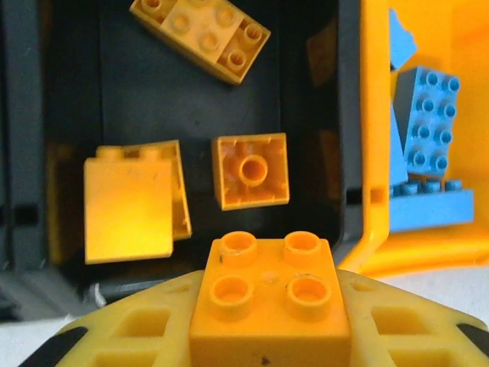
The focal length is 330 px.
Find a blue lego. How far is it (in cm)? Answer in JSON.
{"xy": [425, 98], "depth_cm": 19.5}
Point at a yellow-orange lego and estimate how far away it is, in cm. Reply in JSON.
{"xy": [250, 163], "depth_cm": 15.9}
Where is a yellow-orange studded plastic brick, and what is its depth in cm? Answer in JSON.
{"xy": [176, 6], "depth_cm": 16.2}
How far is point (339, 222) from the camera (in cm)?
13.2
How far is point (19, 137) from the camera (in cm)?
10.1
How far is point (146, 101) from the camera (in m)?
0.18
